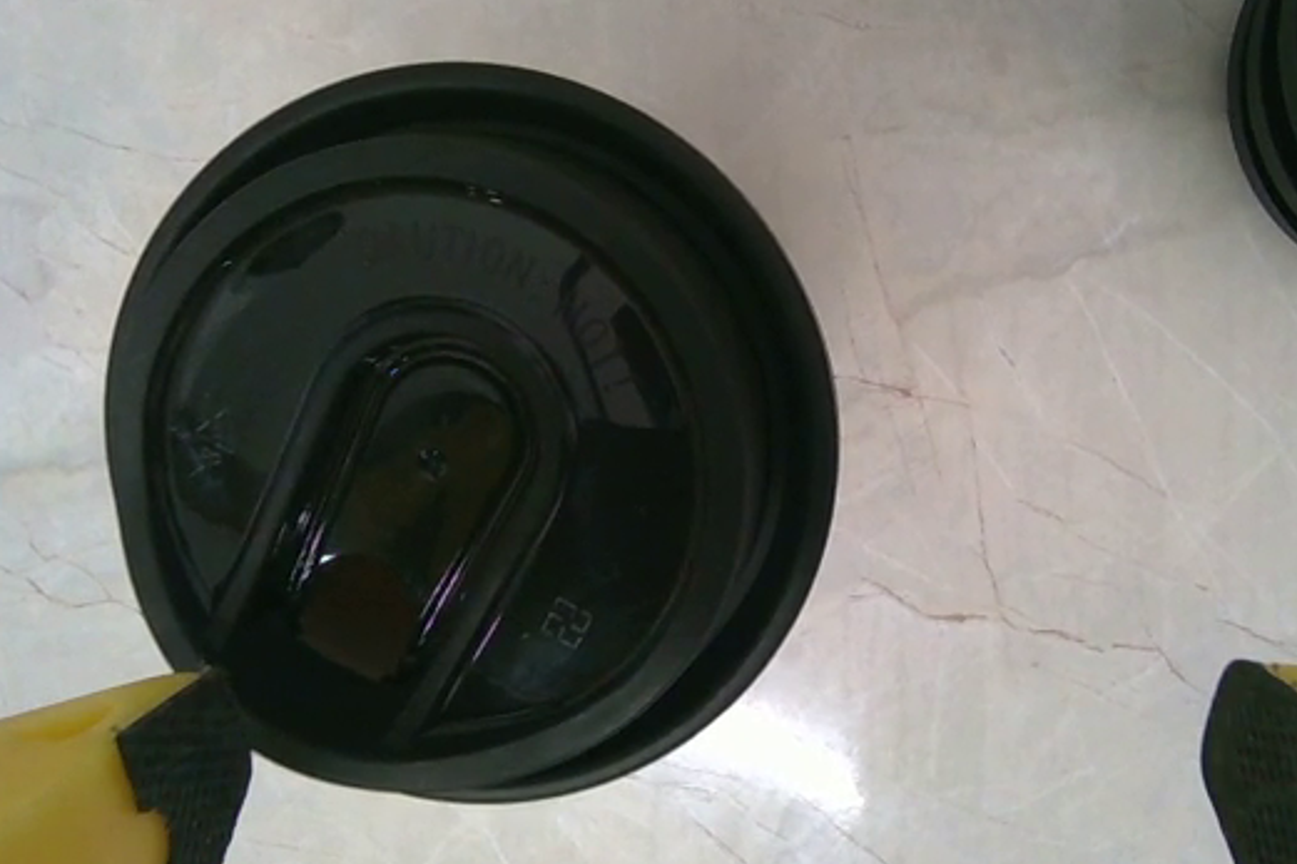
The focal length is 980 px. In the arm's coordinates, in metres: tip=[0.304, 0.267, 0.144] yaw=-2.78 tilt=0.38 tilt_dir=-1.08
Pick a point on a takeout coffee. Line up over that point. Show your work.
Takeout coffee: pixel (471, 424)
Going straight down, the gripper lands at: (731, 648)
Gap right in the image ≈ -0.026 m
Gap up in the image ≈ 0.027 m
Image right, in the arm's axes = (cos(yaw), sin(yaw)) = (cos(-2.78), sin(-2.78)) = (-0.935, -0.354)
Image up, in the arm's axes = (-sin(yaw), cos(yaw)) = (0.354, -0.935)
Move = gap right × image right + gap up × image up = -0.026 × (-0.935, -0.354) + 0.027 × (0.354, -0.935) = (0.034, -0.016) m
Target = tip + move = (0.304, 0.267) + (0.034, -0.016) = (0.338, 0.251) m
Length of the move = √(0.034² + (-0.016)²) = 0.038 m
Lined up before the move (within 0.02 m)? 0.038 ≥ 0.02, so no
